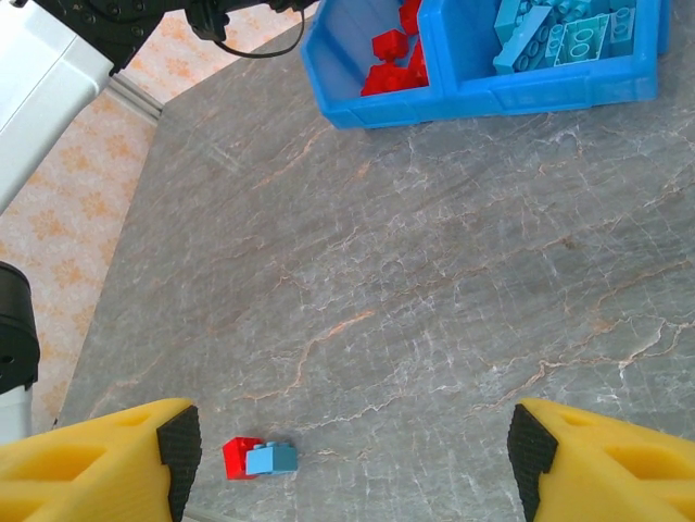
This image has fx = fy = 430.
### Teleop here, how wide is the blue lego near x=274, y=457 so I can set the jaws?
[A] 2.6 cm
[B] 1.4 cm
A

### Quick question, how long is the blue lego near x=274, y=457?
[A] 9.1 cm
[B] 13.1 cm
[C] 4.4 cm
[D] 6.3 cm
C

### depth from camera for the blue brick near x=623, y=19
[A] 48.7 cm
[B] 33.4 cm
B

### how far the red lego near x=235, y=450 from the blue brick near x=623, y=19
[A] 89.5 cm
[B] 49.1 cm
B

